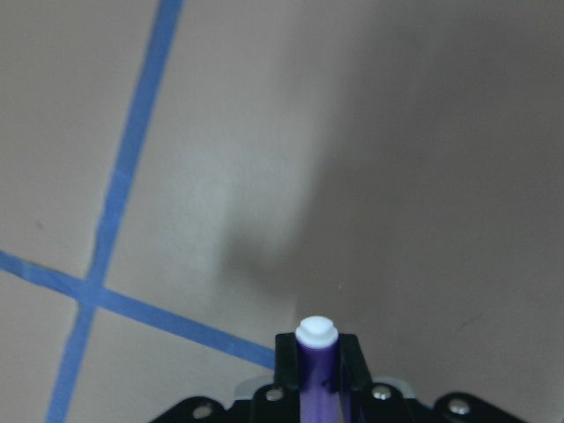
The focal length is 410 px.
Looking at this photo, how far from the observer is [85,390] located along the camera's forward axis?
0.669ft

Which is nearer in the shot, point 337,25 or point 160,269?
point 337,25

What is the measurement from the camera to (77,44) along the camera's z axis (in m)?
0.176

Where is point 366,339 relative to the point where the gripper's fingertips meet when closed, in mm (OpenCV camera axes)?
(27, 3, 35)

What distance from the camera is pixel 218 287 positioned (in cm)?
19.3

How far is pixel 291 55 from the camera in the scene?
17.4 cm

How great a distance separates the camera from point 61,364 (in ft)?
0.660

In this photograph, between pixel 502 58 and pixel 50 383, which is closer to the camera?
pixel 502 58

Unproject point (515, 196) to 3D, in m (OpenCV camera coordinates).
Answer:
(0.103, -0.008, 0.182)

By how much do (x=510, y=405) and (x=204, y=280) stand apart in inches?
6.35

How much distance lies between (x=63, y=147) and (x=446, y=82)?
171 millimetres

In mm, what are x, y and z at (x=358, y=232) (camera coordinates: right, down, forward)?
(34, 9, 187)

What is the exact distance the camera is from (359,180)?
0.183m

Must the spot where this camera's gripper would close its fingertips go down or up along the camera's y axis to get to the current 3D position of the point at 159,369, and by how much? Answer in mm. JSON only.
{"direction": "down", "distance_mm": 20}

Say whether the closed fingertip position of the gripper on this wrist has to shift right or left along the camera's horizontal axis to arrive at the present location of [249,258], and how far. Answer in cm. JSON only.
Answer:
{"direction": "left", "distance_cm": 2.9}

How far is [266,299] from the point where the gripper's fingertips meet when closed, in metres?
0.043

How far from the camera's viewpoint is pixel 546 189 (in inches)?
7.11

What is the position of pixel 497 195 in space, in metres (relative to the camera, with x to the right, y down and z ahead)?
(0.095, -0.008, 0.182)

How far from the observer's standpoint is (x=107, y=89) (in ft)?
0.587

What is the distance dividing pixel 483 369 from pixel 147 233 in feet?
0.565

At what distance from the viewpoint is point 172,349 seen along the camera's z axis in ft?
0.653

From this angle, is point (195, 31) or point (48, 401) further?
point (48, 401)

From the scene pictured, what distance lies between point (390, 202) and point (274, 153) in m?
0.057

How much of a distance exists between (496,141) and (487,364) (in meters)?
0.106

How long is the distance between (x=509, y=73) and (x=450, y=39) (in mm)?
29
